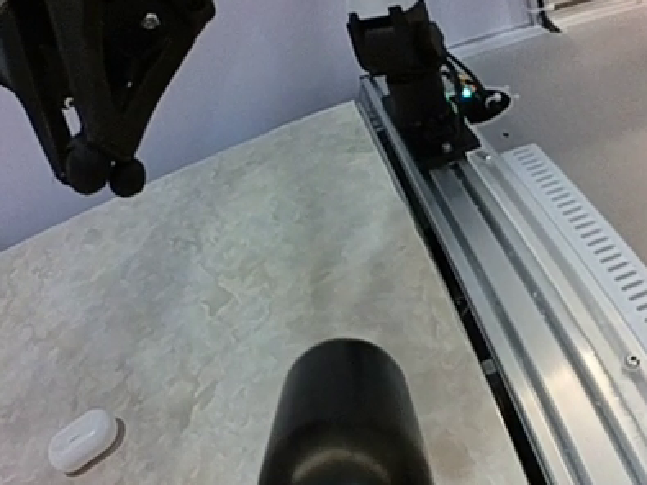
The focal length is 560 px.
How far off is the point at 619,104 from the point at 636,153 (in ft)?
0.34

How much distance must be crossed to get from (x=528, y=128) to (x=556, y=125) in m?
0.03

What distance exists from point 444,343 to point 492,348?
3.4cm

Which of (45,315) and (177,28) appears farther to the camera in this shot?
(45,315)

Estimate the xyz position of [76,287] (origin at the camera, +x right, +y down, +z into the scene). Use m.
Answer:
(-0.299, 0.054, 0.629)

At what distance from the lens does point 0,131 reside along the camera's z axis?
0.78 meters

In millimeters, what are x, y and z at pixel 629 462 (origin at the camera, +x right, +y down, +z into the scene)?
(171, 124, 264)

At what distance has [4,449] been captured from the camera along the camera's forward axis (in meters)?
0.44

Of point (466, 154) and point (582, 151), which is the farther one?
point (466, 154)

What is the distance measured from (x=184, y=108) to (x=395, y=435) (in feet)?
2.57

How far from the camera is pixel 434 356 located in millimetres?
372

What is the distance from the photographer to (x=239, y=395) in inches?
16.01

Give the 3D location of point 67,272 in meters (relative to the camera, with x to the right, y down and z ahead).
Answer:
(-0.329, 0.039, 0.668)

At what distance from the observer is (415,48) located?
0.52 m

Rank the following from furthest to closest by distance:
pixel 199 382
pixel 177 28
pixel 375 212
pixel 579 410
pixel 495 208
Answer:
pixel 375 212 > pixel 495 208 > pixel 199 382 > pixel 579 410 > pixel 177 28

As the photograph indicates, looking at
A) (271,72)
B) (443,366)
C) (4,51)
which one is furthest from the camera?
(271,72)

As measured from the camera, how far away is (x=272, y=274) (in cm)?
51.0

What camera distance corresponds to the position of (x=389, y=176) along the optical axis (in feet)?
1.88

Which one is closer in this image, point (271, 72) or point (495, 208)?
point (495, 208)

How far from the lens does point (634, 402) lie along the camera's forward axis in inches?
11.13

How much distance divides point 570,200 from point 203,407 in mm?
343

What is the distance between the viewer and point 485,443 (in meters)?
0.30

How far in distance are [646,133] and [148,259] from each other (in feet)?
1.79
